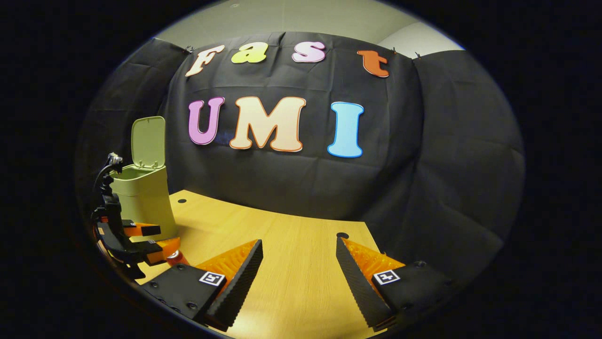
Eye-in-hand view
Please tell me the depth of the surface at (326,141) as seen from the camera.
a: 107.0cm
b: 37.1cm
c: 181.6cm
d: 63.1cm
d

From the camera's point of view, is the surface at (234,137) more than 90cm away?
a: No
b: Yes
a

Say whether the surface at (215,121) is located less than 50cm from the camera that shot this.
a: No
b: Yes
a

